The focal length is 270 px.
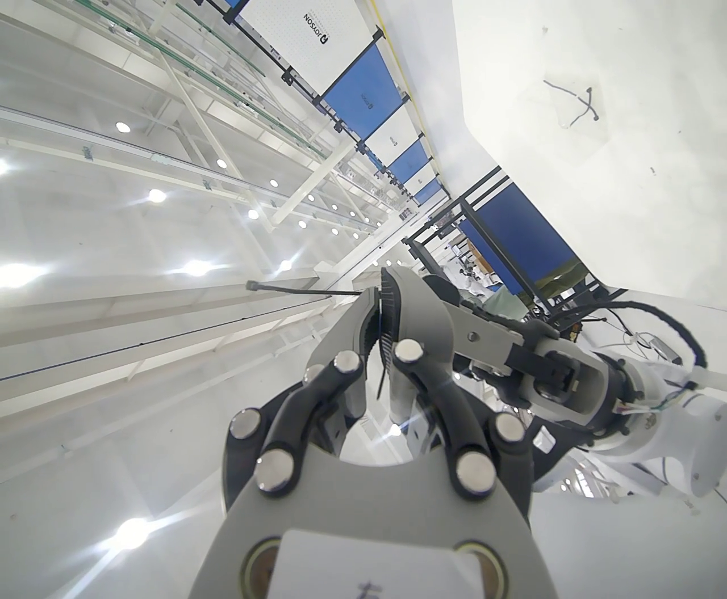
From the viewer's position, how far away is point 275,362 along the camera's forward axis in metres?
4.235

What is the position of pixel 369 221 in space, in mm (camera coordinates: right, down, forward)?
(19, -1778, 7288)

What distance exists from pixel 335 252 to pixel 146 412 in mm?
4503

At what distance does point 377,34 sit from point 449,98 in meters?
1.294

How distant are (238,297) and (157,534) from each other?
119.37 inches

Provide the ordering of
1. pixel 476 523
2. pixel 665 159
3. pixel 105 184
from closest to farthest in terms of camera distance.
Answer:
1. pixel 476 523
2. pixel 665 159
3. pixel 105 184

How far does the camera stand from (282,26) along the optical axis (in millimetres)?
2465

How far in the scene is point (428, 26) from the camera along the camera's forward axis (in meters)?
2.095

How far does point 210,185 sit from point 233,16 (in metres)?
2.679

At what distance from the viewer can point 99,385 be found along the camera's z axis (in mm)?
2564

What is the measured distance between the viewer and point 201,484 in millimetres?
2832

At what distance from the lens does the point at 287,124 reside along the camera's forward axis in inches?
209.93

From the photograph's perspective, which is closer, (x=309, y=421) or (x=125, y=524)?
(x=309, y=421)

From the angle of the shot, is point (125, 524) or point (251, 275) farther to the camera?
point (251, 275)

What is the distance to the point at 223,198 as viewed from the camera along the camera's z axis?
15.106ft

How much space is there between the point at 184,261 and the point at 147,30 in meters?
3.358

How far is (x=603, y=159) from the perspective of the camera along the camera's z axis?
0.367 meters

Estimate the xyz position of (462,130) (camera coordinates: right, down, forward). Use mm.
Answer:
(1123, -1899, 3241)

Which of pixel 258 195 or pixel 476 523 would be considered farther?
pixel 258 195

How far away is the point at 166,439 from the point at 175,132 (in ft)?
15.321

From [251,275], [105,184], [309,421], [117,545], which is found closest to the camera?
[309,421]

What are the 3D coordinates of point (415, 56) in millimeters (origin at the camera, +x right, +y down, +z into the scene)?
(486, -2482, 2811)

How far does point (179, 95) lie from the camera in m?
4.056
